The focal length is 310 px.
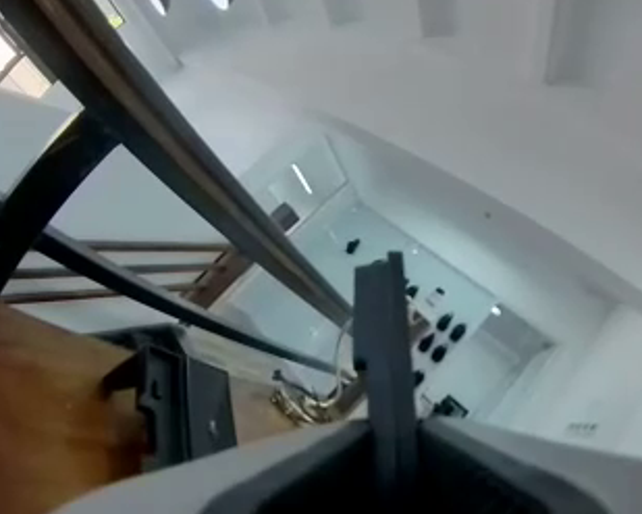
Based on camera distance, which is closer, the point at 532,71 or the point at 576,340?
the point at 532,71

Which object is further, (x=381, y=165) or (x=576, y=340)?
(x=381, y=165)

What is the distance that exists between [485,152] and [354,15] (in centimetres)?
302.2

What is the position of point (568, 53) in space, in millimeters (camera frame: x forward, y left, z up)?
(1943, -2070, 1849)

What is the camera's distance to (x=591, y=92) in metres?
1.981

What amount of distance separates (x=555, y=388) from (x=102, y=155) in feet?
13.047

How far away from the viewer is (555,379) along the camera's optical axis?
274.0 centimetres

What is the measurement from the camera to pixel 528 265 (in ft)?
10.834

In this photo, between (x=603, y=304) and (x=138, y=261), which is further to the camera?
(x=603, y=304)

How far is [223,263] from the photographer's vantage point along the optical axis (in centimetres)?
248.2

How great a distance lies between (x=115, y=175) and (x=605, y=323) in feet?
15.730

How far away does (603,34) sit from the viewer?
5.138 feet

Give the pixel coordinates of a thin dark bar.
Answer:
(381,425)

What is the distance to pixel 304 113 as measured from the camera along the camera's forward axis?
10.771 ft

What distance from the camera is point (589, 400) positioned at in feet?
5.776

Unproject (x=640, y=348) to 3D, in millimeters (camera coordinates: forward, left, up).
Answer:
(1479, -2250, -657)

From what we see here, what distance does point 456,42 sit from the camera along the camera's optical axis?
2877 millimetres

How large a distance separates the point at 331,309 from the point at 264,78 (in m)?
3.823
